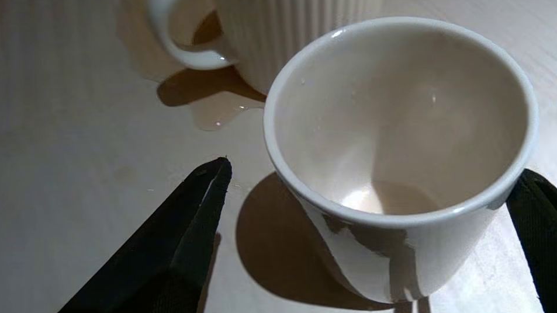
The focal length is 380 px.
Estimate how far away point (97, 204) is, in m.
0.209
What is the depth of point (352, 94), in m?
0.154
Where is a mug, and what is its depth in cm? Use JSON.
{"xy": [402, 118], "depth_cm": 16.5}
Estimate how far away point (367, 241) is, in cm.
11.5
